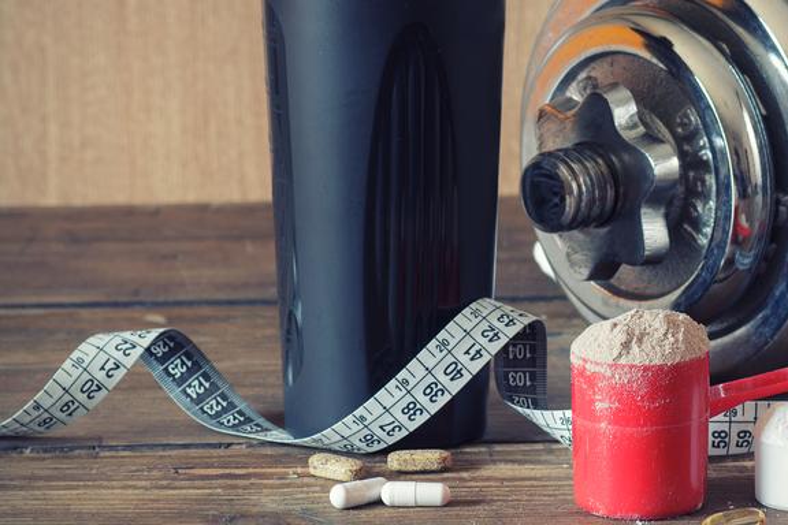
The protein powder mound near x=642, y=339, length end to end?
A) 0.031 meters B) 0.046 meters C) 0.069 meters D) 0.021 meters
B) 0.046 meters
